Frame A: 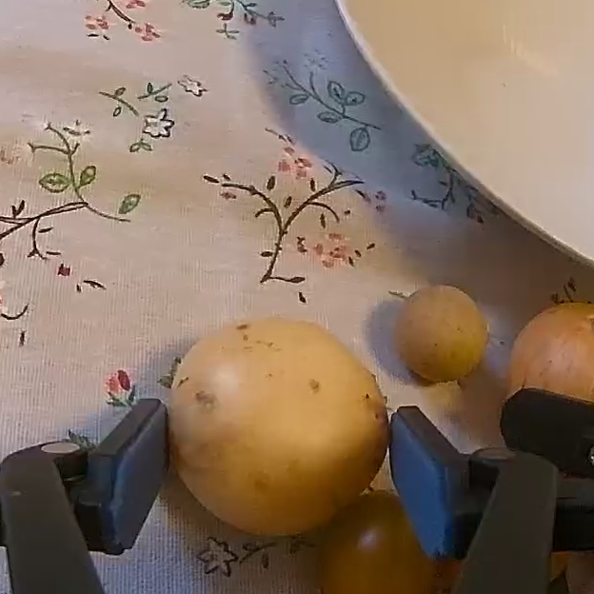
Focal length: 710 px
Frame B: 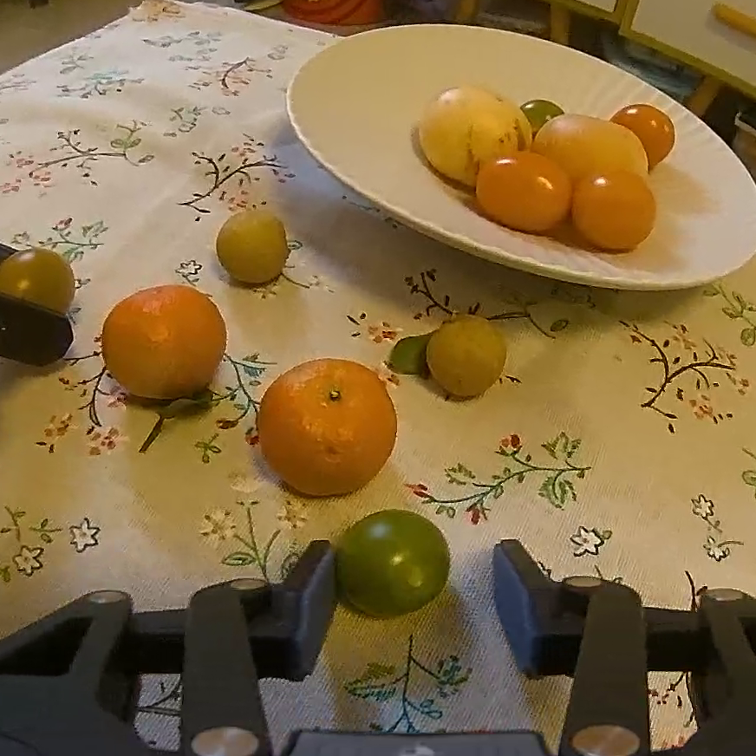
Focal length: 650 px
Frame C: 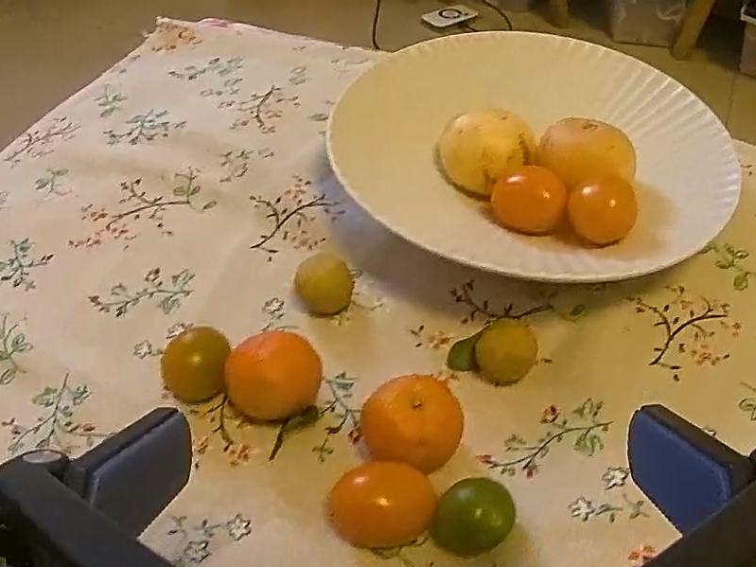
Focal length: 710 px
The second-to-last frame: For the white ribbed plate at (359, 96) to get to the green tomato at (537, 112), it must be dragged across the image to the right.
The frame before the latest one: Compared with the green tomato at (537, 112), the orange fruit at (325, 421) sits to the left in the photo.
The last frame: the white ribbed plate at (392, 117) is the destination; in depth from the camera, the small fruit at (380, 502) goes farther
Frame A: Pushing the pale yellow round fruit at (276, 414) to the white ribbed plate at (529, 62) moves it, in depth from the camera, farther
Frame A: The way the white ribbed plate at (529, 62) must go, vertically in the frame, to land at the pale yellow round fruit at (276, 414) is down.
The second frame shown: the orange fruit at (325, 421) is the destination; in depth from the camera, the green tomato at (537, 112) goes closer
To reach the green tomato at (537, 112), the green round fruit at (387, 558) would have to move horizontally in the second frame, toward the right.
